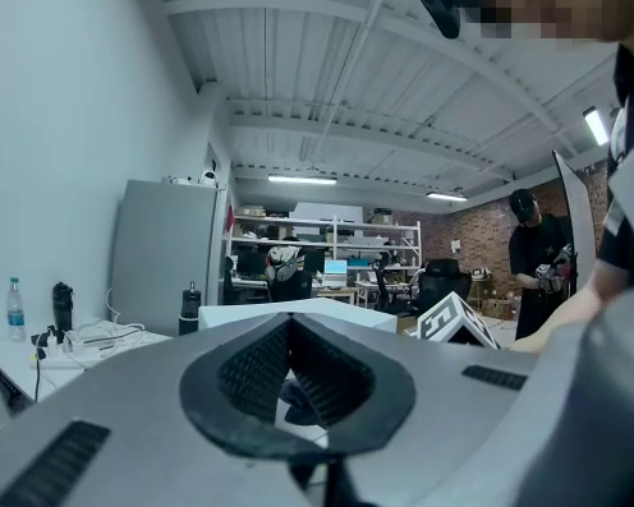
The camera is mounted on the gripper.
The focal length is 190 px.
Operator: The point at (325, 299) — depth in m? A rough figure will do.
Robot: 0.7
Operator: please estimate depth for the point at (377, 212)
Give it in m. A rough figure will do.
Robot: 4.0
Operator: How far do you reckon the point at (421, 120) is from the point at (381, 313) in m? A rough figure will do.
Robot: 2.6
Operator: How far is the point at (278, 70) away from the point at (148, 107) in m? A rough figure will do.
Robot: 1.3
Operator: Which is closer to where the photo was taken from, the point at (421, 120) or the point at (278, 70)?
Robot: point at (278, 70)
